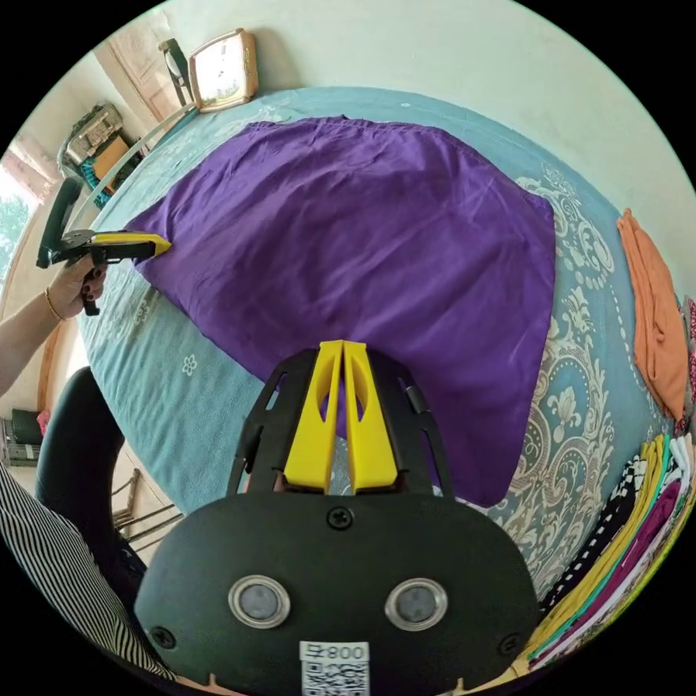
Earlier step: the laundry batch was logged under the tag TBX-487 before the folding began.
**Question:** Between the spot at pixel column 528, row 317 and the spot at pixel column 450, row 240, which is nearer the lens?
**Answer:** the spot at pixel column 528, row 317

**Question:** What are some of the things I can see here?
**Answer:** Purple cloth, patterned bedding, two grippers, folded clothes, framed mirror

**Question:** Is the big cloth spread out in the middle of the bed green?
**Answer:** No, it's purple

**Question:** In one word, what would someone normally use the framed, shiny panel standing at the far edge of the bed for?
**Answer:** Reflection

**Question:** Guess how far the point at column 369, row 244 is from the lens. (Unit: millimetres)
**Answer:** 225 mm

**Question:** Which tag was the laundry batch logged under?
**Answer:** TBX-487

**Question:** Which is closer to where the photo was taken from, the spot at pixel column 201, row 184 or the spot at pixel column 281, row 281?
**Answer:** the spot at pixel column 281, row 281

